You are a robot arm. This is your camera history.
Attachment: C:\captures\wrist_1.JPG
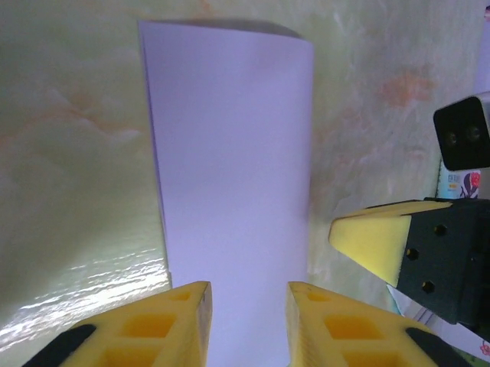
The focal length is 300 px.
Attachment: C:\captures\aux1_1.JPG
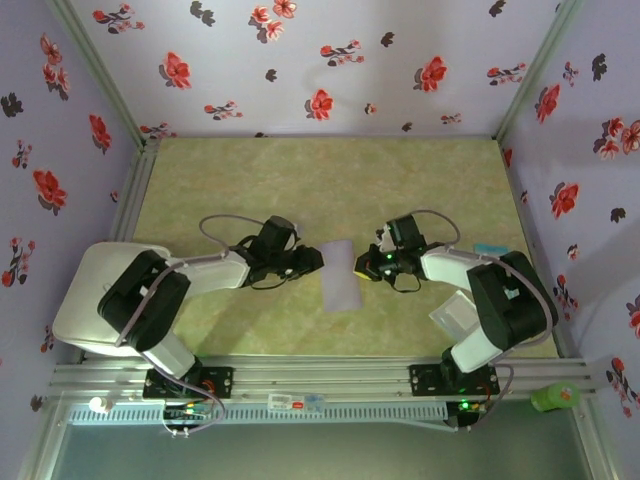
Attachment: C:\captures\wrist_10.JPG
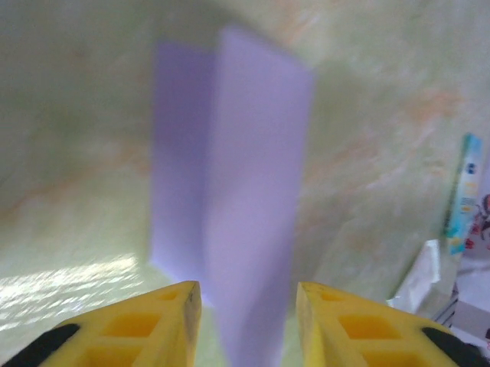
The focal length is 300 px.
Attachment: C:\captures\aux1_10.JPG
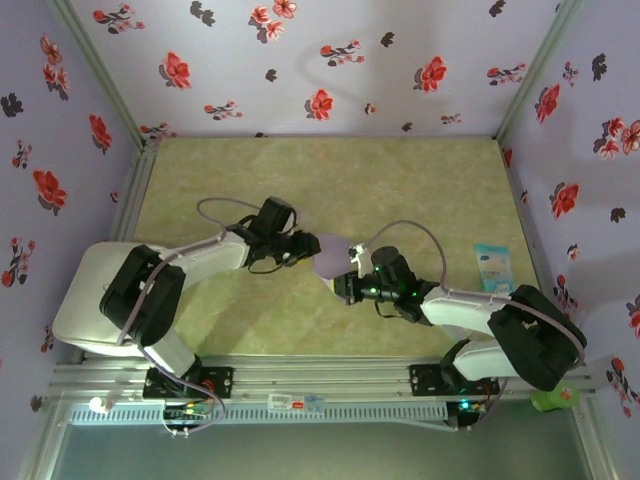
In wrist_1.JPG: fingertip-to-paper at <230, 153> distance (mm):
67
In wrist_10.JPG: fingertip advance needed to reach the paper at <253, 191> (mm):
82
